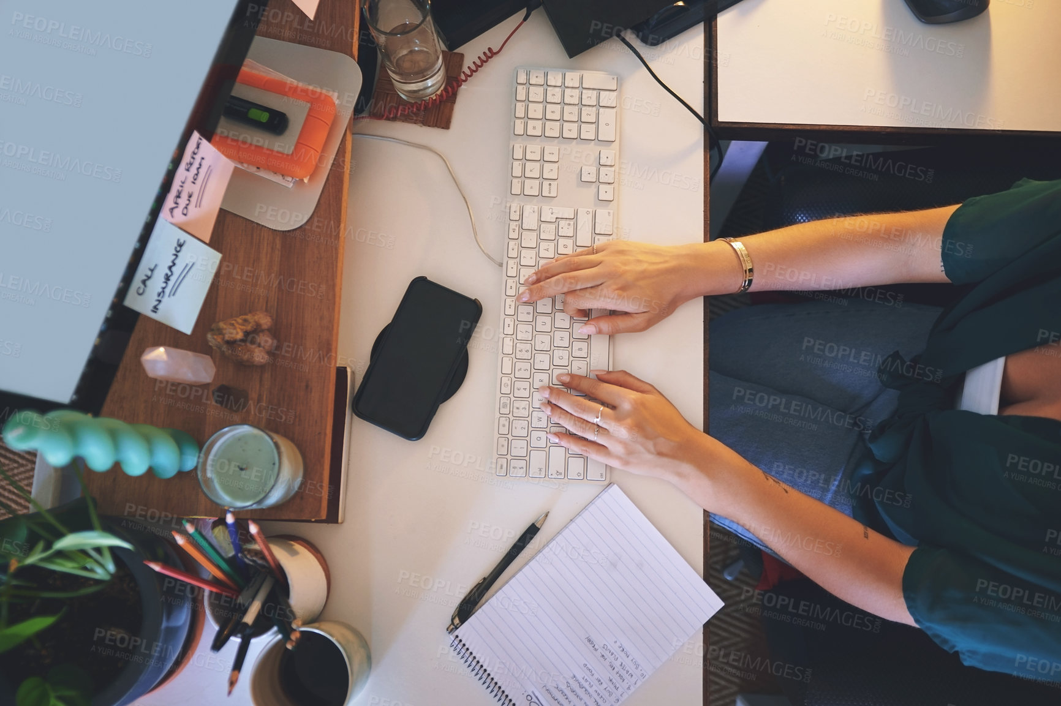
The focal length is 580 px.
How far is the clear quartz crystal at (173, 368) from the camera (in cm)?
65.3
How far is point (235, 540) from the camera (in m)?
0.608
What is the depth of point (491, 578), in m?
0.760
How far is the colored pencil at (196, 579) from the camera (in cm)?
60.3
